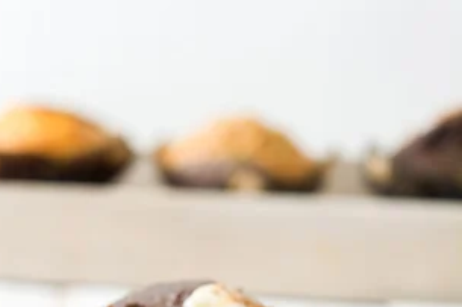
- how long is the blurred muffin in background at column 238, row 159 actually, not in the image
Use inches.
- About 3.1 in
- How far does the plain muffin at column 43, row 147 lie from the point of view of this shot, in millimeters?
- About 877 mm
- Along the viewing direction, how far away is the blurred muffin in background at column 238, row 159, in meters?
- About 0.873 m
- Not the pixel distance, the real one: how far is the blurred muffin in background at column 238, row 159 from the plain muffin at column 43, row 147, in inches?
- About 3.5 in
